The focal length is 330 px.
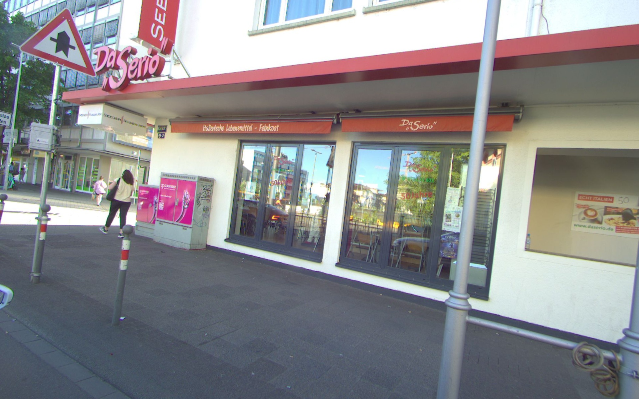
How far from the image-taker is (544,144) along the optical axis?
4.90 m

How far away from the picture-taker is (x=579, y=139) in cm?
469

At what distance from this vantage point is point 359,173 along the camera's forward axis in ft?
22.0

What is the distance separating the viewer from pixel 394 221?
6.00m

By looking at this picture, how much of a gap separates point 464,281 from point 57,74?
6623 mm

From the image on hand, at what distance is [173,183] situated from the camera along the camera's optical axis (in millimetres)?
8192

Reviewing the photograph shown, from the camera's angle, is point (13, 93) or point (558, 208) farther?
point (13, 93)

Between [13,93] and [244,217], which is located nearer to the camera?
[244,217]

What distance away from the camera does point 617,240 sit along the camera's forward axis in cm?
596

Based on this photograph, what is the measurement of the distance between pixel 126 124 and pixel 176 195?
2732 mm

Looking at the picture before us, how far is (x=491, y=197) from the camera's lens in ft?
17.7

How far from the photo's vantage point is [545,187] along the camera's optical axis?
6.56 metres

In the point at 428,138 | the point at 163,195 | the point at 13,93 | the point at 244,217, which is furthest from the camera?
the point at 13,93

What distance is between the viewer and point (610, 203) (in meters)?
6.05

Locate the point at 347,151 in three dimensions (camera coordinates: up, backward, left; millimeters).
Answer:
(1087, -6474, -517)

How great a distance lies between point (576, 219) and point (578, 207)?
0.73ft

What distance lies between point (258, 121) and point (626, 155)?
20.7 ft

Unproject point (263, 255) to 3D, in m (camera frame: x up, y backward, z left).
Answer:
(-1.02, -7.33, 1.29)

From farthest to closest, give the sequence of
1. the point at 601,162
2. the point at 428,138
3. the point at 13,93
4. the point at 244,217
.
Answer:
the point at 13,93, the point at 244,217, the point at 601,162, the point at 428,138

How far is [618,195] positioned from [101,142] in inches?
1149

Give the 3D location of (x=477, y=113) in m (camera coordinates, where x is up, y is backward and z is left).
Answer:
(0.56, -2.02, -0.96)

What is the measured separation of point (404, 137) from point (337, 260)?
8.41 feet
